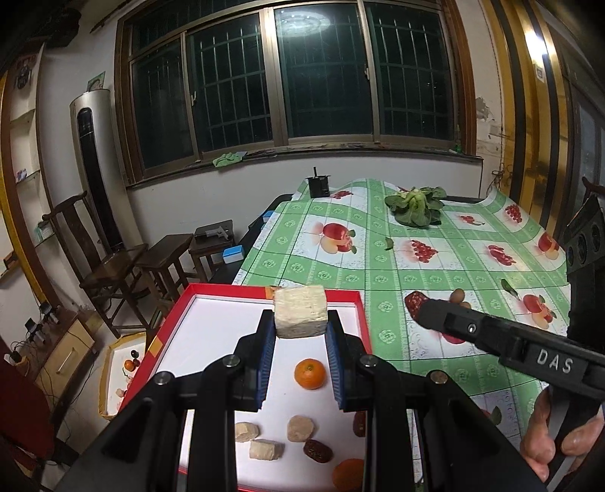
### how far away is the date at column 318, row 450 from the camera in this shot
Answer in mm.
approximately 150mm

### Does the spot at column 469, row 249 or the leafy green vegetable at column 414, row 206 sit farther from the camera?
the leafy green vegetable at column 414, row 206

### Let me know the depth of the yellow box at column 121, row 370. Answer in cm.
approximately 50.1cm

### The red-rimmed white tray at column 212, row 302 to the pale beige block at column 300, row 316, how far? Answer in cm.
approximately 27.2cm

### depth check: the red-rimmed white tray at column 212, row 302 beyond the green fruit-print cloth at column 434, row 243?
no

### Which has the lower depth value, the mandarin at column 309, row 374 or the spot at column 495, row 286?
the mandarin at column 309, row 374

